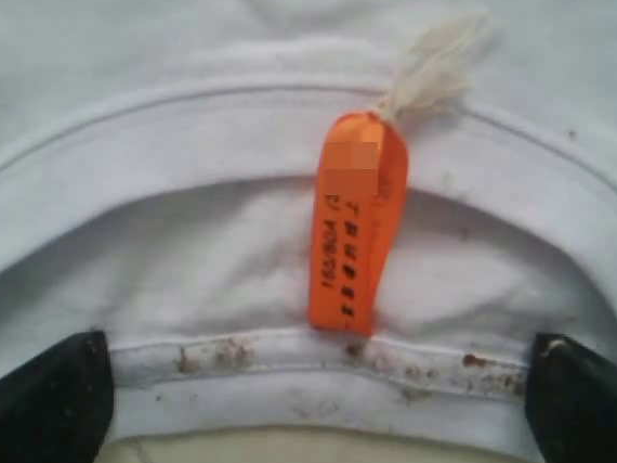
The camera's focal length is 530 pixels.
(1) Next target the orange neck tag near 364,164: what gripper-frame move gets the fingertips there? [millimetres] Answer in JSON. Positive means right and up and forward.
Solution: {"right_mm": 7, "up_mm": 48, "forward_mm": -1}
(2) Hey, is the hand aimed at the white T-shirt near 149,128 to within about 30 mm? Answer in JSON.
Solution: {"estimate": false}
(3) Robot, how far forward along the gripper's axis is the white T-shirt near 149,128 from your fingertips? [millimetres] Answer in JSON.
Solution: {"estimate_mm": 12}
